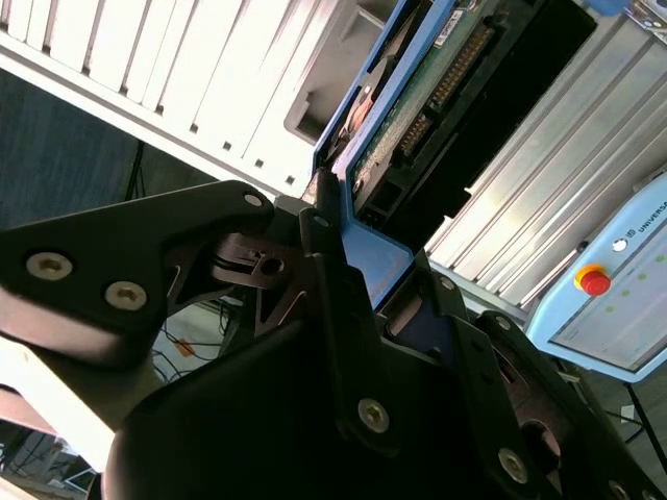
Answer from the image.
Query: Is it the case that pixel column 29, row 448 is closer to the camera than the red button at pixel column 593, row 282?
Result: No
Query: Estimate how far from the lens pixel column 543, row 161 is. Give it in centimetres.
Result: 46.2 cm, roughly.
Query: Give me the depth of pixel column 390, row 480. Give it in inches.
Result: Approximately 2.5 in.
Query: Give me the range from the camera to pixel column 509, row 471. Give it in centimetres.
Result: That's 7.0 cm.
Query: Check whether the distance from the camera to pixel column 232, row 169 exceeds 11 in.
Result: Yes
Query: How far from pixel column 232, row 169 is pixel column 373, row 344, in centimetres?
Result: Looks like 43.0 cm.
